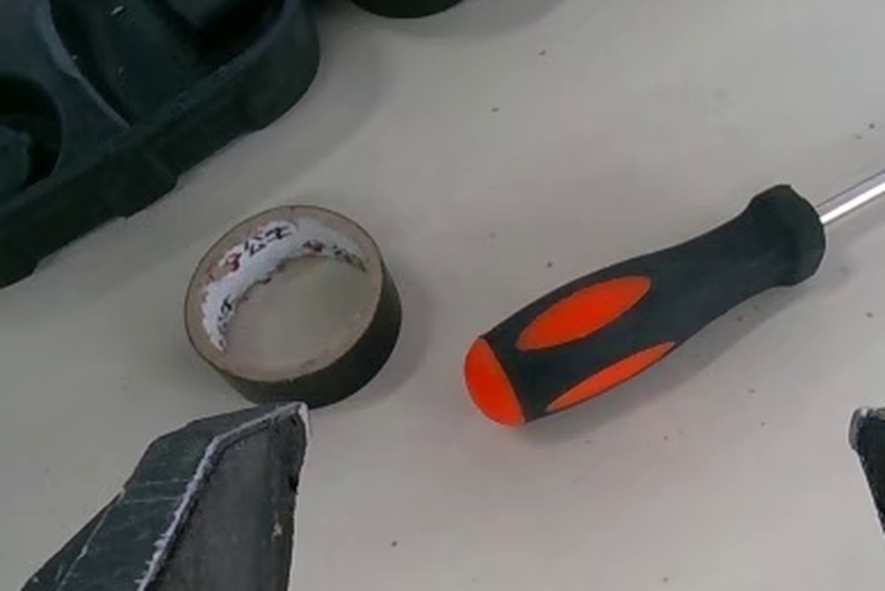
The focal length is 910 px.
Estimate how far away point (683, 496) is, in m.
0.213
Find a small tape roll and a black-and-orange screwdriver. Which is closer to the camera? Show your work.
Small tape roll: pixel (295, 316), depth ≈ 23.3 cm
Black-and-orange screwdriver: pixel (605, 327), depth ≈ 20.0 cm
Comparison: 20.0 < 23.3
Closer: black-and-orange screwdriver
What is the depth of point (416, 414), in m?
0.227
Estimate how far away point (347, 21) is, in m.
0.281
